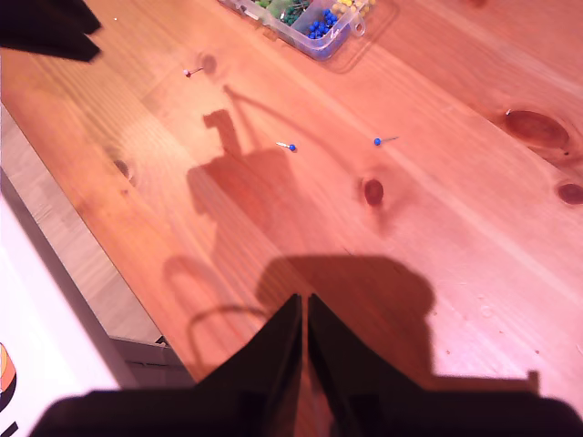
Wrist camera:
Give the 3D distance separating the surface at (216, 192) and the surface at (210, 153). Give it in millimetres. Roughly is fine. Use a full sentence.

The 3D distance between the surface at (216, 192) and the surface at (210, 153) comes to 30 mm.

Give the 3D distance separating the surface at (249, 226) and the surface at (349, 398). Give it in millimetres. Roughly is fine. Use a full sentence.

The 3D distance between the surface at (249, 226) and the surface at (349, 398) comes to 189 mm.

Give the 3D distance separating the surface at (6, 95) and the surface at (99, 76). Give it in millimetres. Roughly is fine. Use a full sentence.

The 3D distance between the surface at (6, 95) and the surface at (99, 76) comes to 92 mm.

